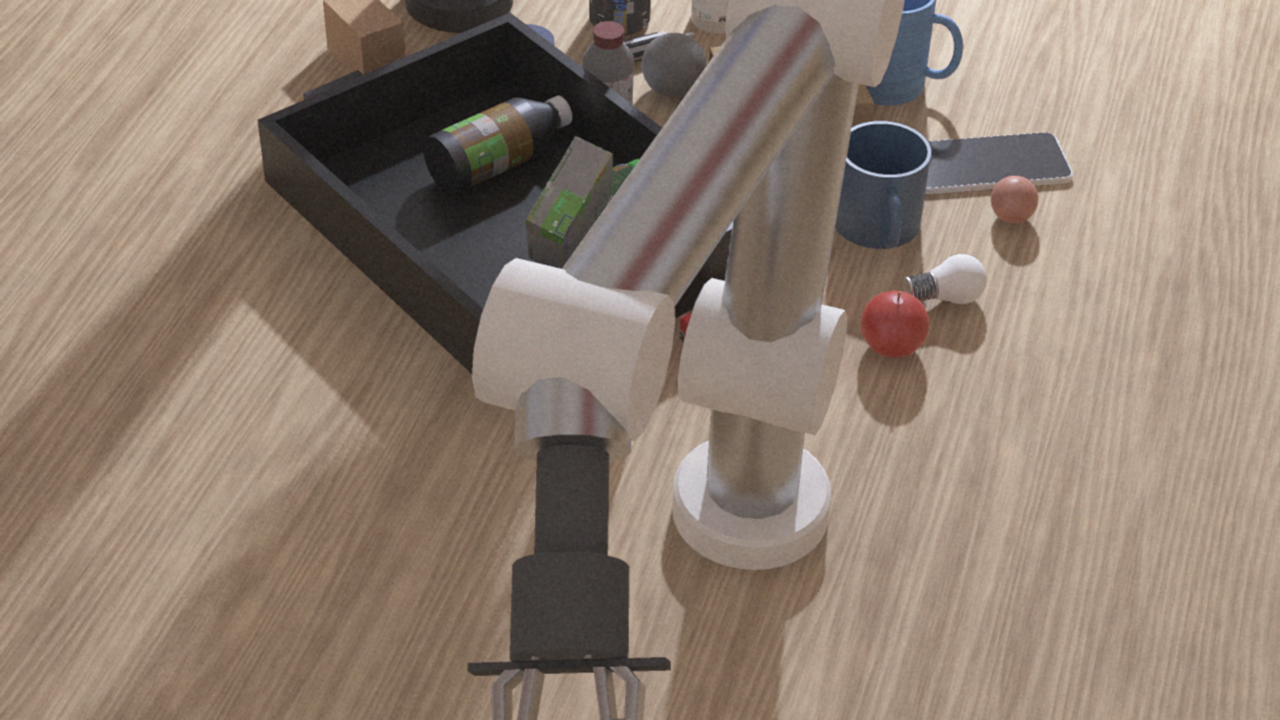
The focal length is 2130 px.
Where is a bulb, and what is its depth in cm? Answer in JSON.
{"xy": [949, 281], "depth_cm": 194.8}
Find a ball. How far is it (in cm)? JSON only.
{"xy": [673, 64], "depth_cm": 215.5}
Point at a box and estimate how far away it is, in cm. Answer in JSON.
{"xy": [569, 204], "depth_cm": 186.2}
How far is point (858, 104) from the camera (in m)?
2.119
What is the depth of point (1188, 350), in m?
1.937
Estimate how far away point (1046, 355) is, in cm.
192.9
